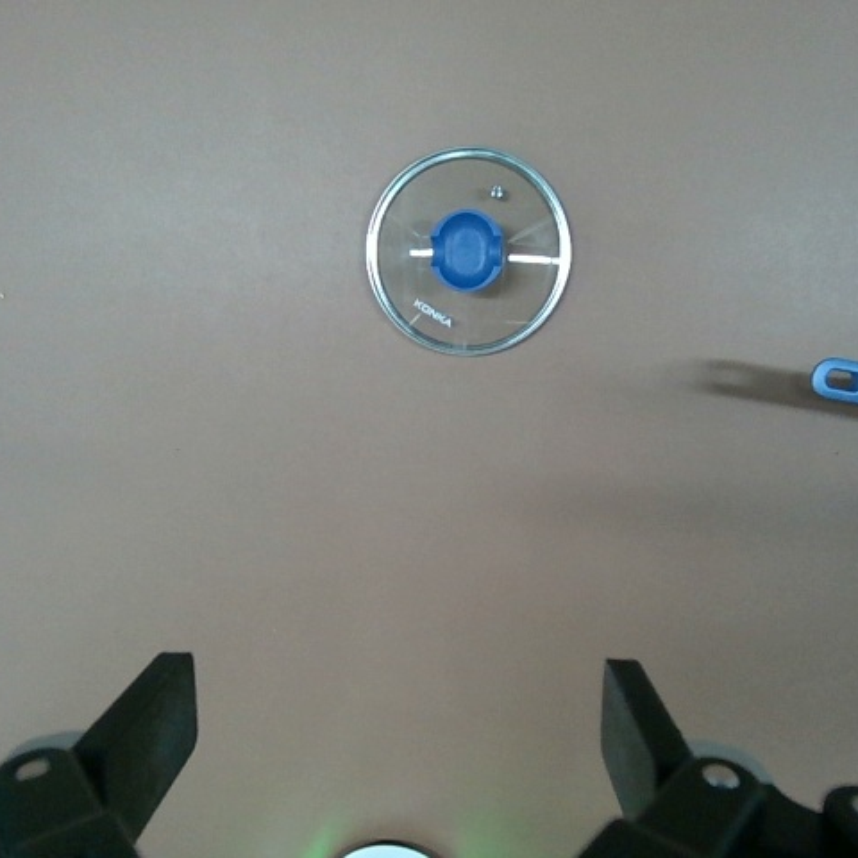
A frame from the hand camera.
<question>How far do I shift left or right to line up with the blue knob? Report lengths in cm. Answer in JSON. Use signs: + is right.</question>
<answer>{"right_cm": 2.8}</answer>
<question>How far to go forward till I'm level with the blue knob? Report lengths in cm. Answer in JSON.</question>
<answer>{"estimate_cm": 38.9}</answer>
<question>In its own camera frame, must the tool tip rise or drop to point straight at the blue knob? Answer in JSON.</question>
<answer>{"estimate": "up"}</answer>
